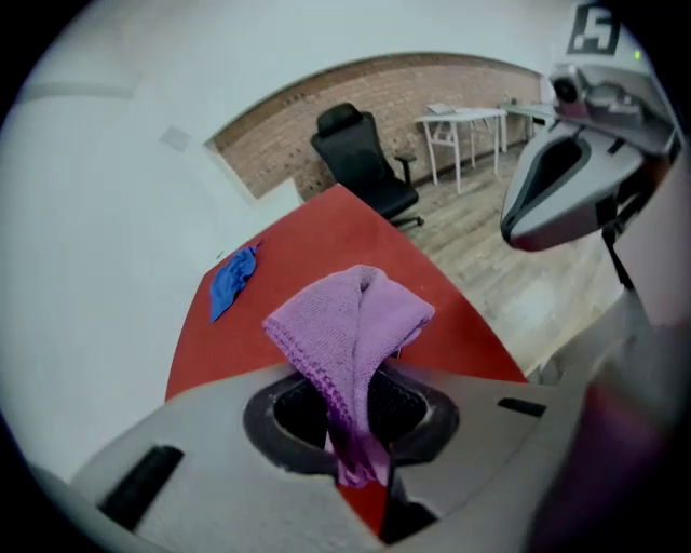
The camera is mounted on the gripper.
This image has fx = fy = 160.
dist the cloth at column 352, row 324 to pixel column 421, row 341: 13.5 centimetres.
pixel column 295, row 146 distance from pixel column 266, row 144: 26.3 centimetres.
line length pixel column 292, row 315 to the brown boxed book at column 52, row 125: Not in this picture.
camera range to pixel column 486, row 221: 111.7 centimetres.
